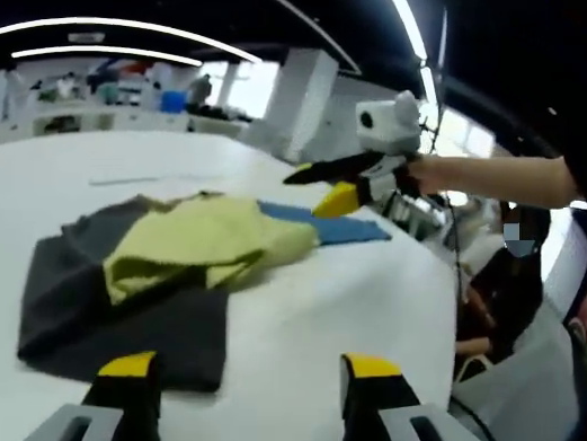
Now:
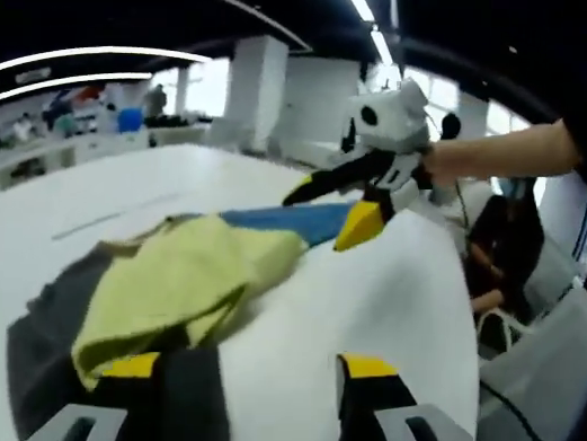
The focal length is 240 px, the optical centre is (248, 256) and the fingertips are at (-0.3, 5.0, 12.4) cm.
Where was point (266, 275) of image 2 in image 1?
[282, 251]
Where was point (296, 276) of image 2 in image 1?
[307, 263]
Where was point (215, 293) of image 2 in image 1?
[238, 250]
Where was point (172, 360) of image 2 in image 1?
[189, 294]
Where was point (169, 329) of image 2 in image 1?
[193, 268]
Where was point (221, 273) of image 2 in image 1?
[246, 237]
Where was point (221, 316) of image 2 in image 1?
[239, 269]
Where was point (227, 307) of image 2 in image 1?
[245, 264]
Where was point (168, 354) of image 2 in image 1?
[185, 290]
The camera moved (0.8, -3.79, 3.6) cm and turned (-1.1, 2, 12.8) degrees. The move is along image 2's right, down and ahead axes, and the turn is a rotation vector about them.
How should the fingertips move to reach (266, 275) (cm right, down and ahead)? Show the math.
Same point in image 1: (282, 251)
Lens distortion: small
With the camera's turn undone = (282, 251) rotated by (1.1, -2, -12.8) degrees = (271, 240)
Parallax in y = 240 - 275 = -35 px
Pixels from centre = 240 - 256 = -16 px
Depth = (focal length · move down - pixels from centre · move ahead) / parallax = (240 · (-3.79) - (-16) · 3.6) / (-35) = (-909.6 - (-57.6)) / (-35) = -852 / (-35) = 24.3 cm
Right of the camera = (x - centre x) · depth / focal length = (266 - 248) · 24.3 / 240 = 1.8 cm
Down from the camera = (y - centre y) · depth / focal length = (275 - 256) · 24.3 / 240 = 1.9 cm
Offset = (right, down, depth) - fingertips = (1.8, 1.9, 24.3) - (-0.3, 5.0, 12.4) = (2.1, -3.1, 11.9) cm
Would the fingertips close on that exact spot? no
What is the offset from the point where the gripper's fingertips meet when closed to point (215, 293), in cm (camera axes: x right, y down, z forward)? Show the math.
Same point in image 1: (238, 250)
Lens distortion: small
With the camera's turn undone = (238, 250) rotated by (1.1, -2, -12.8) degrees = (228, 249)
Parallax in y = 249 - 293 = -44 px
Pixels from centre = 249 - 256 = -7 px
Depth = (focal length · move down - pixels from centre · move ahead) / parallax = (240 · (-3.79) - (-7) · 3.6) / (-44) = (-909.6 - (-25.2)) / (-44) = -884.4 / (-44) = 20.1 cm
Right of the camera = (x - centre x) · depth / focal length = (215 - 248) · 20.1 / 240 = -2.8 cm
Down from the camera = (y - centre y) · depth / focal length = (293 - 256) · 20.1 / 240 = 3.1 cm
Offset = (right, down, depth) - fingertips = (-2.8, 3.1, 20.1) - (-0.3, 5.0, 12.4) = (-2.5, -1.9, 7.7) cm
Would the fingertips close on that exact spot? no
